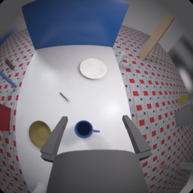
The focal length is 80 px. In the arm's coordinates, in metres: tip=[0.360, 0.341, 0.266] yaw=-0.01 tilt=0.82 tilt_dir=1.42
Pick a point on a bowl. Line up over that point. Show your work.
Bowl: pixel (39, 133)
Spot straight below the gripper: (86, 125)
Offset right in the picture: about -0.258 m
Offset up in the picture: about -0.067 m
Picture right, in the arm's axes = (cos(yaw), sin(yaw)) = (cos(-0.01), sin(-0.01)) = (1.000, -0.010)
Picture up, in the arm's axes = (-sin(yaw), cos(yaw)) = (0.010, 1.000)
Move = offset right * picture right + offset up * picture up = -0.258 * (1.000, -0.010) + (-0.067) * (0.010, 1.000) = (-0.259, -0.064) m
Target = tip + move = (0.360, 0.341) + (-0.259, -0.064) = (0.101, 0.277) m
Distance to move = sqrt((-0.259)^2 + (-0.064)^2) = 0.267 m
Lined up before moving (within 0.02 m)? 0.267 >= 0.02, so no
